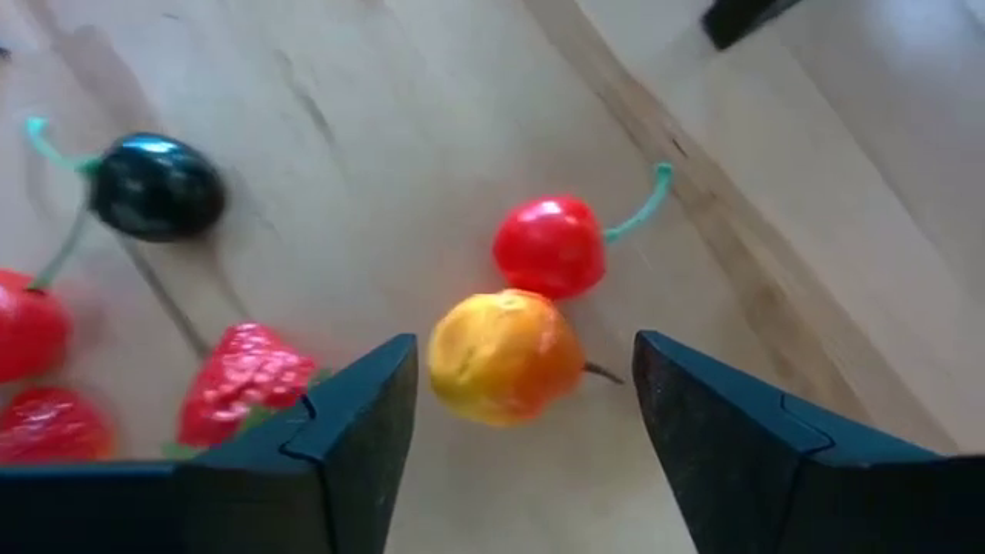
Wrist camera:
Does nudging the red fruit seen at (254,374) on its right side, as the camera sees it, move it closer or farther, relative to the yellow-orange fruit seen at (504,348)?
Answer: farther
Which sideways nudge to the yellow-orange fruit seen at (504,348) is the risky one with the red fruit seen at (254,374) nearby, right or left from the camera's view?
Answer: left
